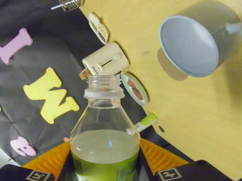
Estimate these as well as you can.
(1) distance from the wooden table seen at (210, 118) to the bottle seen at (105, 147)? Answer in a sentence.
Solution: In the real scene, the wooden table seen at (210, 118) and the bottle seen at (105, 147) are separated by 29.3 centimetres, point to point.
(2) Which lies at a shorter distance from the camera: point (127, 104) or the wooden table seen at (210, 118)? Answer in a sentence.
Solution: Between point (127, 104) and the wooden table seen at (210, 118), the one that comes first in depth is the wooden table seen at (210, 118).
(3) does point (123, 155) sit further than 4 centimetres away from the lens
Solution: yep
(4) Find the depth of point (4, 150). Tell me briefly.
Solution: Point (4, 150) sits 80.3 centimetres from the camera.
